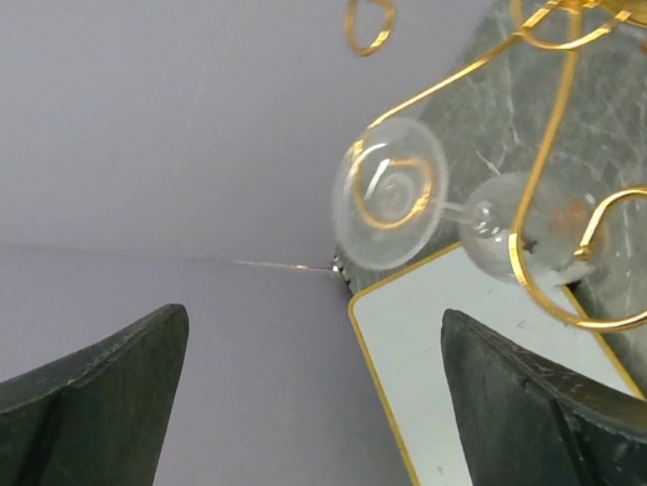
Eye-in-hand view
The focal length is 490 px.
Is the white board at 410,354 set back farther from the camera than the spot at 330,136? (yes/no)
no
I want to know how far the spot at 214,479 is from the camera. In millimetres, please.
471 mm
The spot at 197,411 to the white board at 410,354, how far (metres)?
0.235 m
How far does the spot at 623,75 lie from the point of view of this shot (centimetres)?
47.4 cm
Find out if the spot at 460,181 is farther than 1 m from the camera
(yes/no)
no
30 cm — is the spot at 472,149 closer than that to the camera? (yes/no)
no
